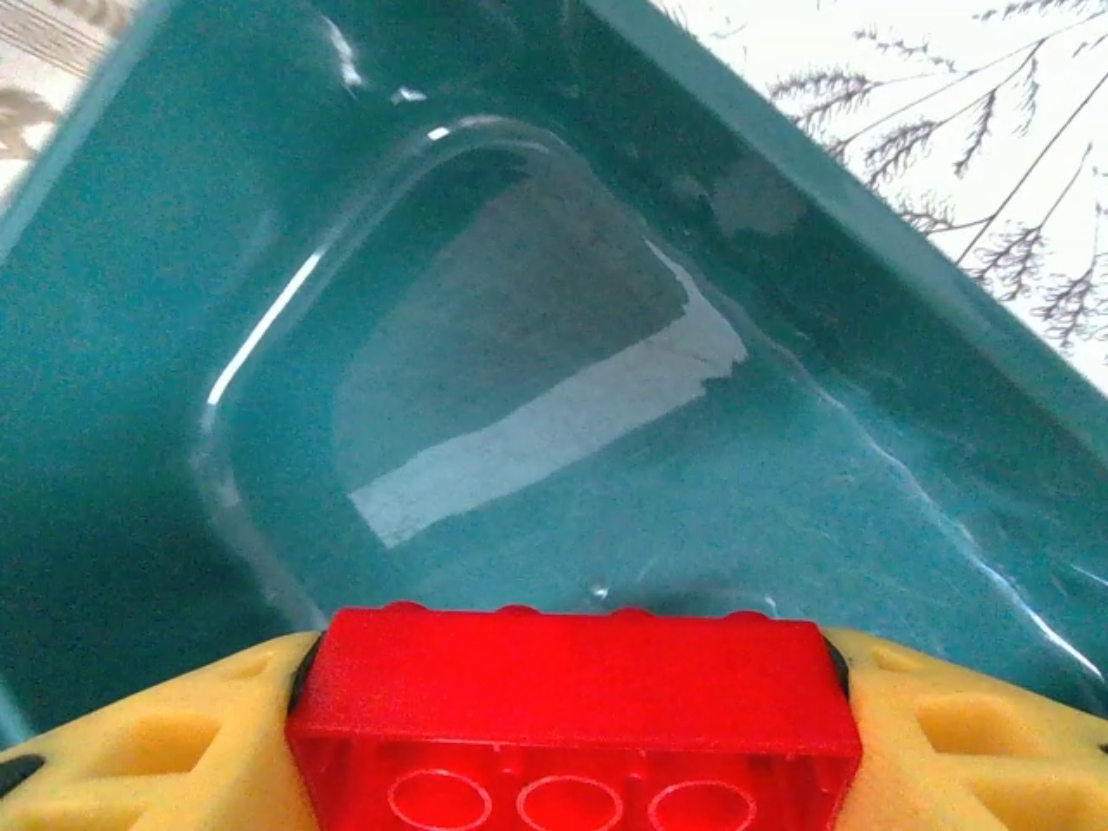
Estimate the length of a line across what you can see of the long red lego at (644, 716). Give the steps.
Physical size ≈ 5.8 cm
Opposite edges: (289, 716), (854, 716)
Size in pixels = 854 − 289 = 565 px
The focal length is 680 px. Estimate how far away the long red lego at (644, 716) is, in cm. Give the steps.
Depth = focal length × physical size / size in pixels = 680 × 5.8 / 565 = 7.0 cm
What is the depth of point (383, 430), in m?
0.170
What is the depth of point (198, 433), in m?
0.175
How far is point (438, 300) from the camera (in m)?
0.165
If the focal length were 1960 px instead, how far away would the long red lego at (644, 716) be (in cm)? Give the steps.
Depth = focal length × physical size / size in pixels = 1960 × 5.8 / 565 = 20.1 cm
